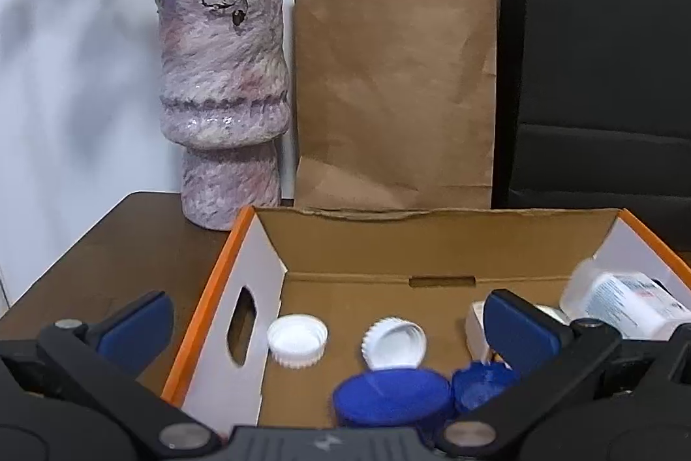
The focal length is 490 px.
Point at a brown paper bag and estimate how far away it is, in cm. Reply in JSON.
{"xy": [395, 46], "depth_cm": 46.3}
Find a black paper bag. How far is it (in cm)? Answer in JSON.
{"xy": [616, 22], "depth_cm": 38.4}
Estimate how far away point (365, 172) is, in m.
0.505
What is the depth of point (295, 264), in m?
0.409
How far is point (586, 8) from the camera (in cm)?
38.5
